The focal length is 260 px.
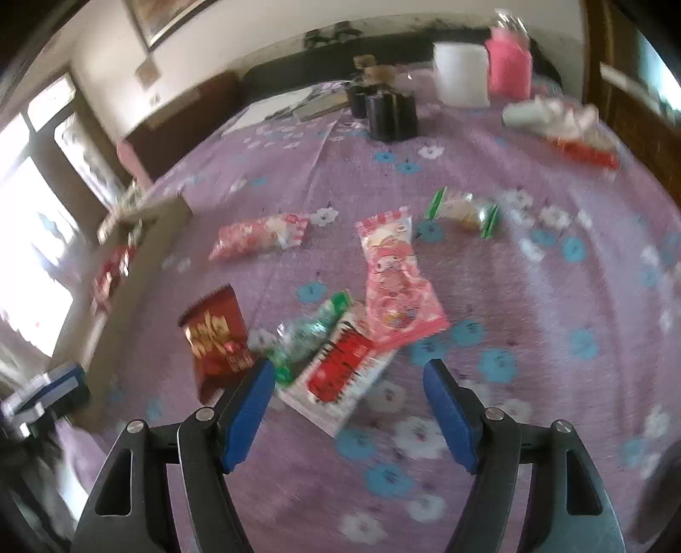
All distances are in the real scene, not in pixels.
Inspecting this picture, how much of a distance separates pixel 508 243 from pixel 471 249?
0.097 ft

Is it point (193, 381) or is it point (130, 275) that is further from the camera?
point (130, 275)

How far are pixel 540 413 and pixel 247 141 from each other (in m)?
0.529

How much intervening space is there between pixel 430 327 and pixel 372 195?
0.135 meters

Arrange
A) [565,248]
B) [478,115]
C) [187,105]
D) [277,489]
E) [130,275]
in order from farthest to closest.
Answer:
1. [187,105]
2. [478,115]
3. [130,275]
4. [565,248]
5. [277,489]

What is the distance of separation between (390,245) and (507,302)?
80mm

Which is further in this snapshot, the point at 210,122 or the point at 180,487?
the point at 210,122

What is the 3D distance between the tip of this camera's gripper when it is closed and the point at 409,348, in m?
0.035

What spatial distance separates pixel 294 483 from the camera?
109 millimetres

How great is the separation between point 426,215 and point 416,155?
92mm

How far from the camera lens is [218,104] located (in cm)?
118.5

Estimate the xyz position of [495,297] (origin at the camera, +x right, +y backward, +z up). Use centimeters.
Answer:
(8.9, -13.9, -0.3)

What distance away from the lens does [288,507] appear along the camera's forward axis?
0.333ft

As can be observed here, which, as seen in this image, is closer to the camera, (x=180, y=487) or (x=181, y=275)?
(x=180, y=487)

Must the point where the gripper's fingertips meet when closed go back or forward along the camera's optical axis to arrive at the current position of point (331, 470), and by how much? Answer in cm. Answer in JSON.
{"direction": "back", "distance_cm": 1.8}

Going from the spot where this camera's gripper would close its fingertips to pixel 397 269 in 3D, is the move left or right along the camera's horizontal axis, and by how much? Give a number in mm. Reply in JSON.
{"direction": "right", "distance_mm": 27}

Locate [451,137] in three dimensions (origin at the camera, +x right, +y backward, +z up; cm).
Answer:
(11.5, -23.5, 17.1)

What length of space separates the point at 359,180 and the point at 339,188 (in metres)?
0.020

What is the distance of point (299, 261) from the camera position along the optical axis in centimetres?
19.2

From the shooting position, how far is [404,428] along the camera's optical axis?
0.116m

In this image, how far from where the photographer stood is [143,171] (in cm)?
93.8

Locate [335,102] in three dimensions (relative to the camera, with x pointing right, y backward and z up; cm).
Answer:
(-2.1, -38.2, 34.4)

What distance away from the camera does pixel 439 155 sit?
0.224 meters

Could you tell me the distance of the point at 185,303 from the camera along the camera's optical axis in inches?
7.92

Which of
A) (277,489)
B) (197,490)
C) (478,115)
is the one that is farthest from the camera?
(478,115)

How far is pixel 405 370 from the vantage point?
13.2cm

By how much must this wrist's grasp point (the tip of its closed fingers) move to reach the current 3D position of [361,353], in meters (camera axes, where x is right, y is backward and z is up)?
(0.006, -0.002, 0.005)
